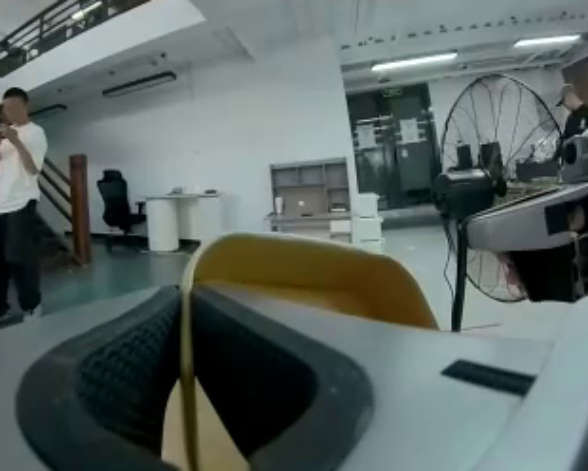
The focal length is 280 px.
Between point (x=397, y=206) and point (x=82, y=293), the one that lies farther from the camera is point (x=397, y=206).
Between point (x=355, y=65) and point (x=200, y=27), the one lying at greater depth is point (x=355, y=65).
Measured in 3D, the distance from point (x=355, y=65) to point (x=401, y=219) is 3.11 m.
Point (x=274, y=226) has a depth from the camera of 3.46 m.
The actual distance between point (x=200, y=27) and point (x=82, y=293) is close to 2.66 m.
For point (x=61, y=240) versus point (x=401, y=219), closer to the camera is point (x=61, y=240).
